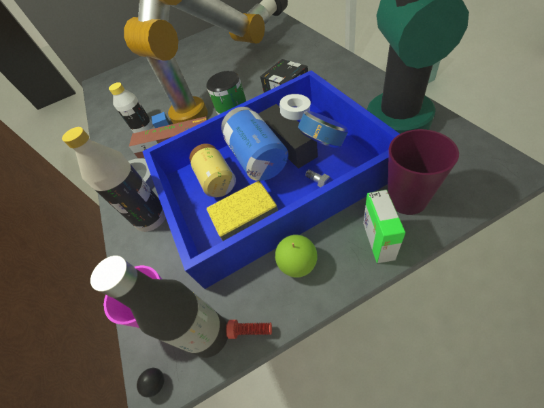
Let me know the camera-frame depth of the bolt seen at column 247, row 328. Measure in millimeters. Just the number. 398
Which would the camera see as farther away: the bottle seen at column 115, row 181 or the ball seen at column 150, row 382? bottle
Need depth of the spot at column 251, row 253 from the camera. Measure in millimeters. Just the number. 455
